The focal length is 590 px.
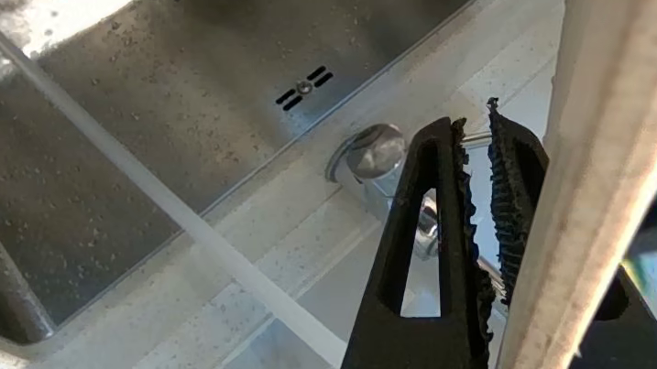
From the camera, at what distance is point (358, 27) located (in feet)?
1.635

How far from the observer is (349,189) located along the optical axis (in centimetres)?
50.0

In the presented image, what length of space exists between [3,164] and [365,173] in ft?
0.860

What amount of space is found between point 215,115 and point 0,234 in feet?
0.545

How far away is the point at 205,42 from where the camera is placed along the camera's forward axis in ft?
1.638

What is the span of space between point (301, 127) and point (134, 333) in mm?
194

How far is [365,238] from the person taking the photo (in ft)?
1.715

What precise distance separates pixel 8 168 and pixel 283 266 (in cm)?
21.4

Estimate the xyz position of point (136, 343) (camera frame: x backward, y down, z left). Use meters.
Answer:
(-0.471, 0.118, 0.141)

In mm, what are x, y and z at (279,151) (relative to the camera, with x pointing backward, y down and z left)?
(-462, -26, 37)

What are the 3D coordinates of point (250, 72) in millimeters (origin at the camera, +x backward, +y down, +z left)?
(-488, -91, 62)

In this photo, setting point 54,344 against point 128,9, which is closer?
point 54,344

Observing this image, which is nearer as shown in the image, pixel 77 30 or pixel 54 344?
pixel 54 344

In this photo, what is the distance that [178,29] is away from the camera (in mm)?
504

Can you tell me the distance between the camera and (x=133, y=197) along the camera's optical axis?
454 mm

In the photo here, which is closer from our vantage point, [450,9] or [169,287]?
[169,287]

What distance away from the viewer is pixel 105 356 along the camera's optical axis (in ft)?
1.492

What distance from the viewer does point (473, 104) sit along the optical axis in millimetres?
562

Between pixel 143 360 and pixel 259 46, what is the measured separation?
10.44 inches

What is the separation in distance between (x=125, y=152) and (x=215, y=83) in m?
0.085

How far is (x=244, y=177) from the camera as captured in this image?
1.497 feet
